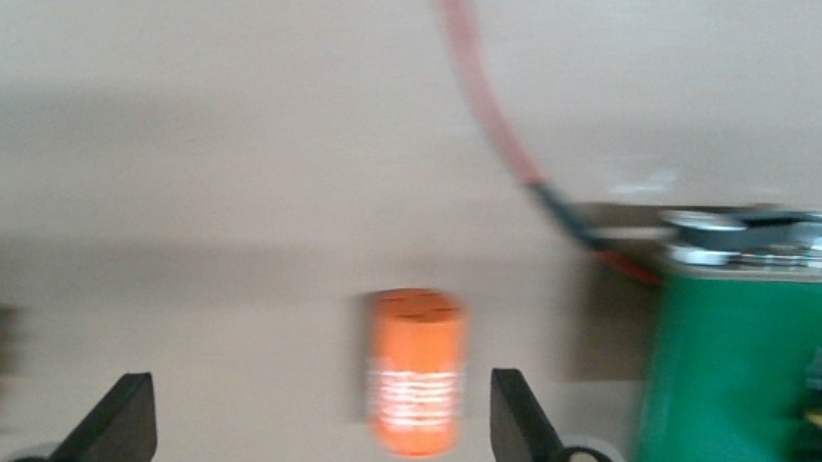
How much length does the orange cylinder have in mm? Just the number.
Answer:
89
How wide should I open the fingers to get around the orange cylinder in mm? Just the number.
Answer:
50
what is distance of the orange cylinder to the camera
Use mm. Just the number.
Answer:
294
